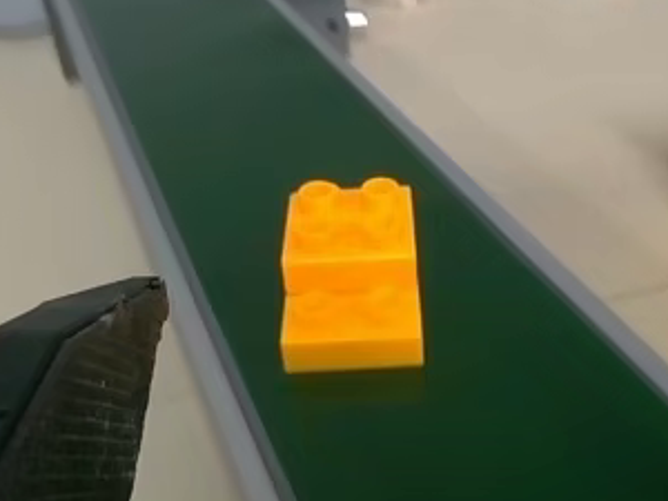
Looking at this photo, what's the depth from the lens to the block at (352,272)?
~18.6 centimetres
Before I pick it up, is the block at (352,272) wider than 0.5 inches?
Yes
